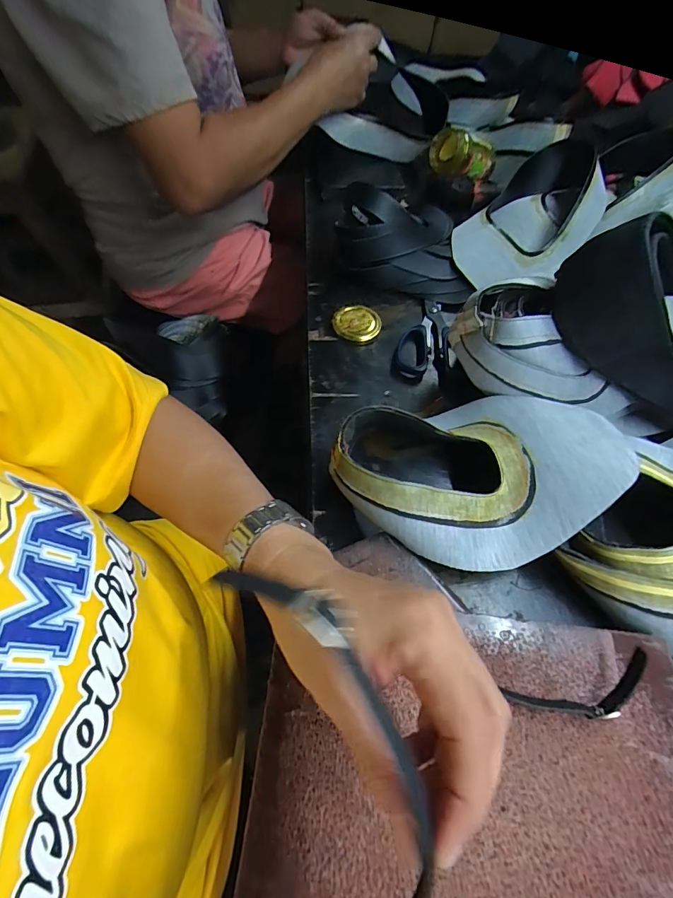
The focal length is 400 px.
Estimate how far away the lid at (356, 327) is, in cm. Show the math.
Edge pixels: (331, 324), (382, 324)
True span ≈ 6.2 cm
Span in the image = 382 - 331 = 51 px
Depth = focal length · true span / span in the image = 400 · 6.2 / 51 = 48.6 cm
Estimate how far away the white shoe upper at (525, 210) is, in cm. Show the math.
Edge pixels: (465, 279), (597, 153)
True span ≈ 24.0 cm
Span in the image = √((597 - 465)² + (279 - 153)²) = 182 px
Depth = focal length · true span / span in the image = 400 · 24.0 / 182 = 52.7 cm
